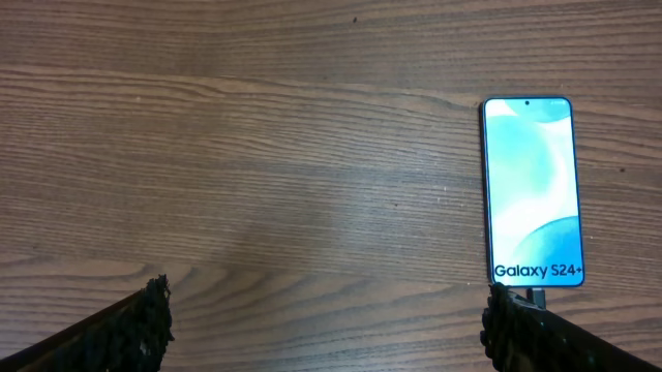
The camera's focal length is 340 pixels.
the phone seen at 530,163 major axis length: 157 millimetres.
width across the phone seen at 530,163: 77 millimetres.
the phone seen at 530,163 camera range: 278 millimetres.
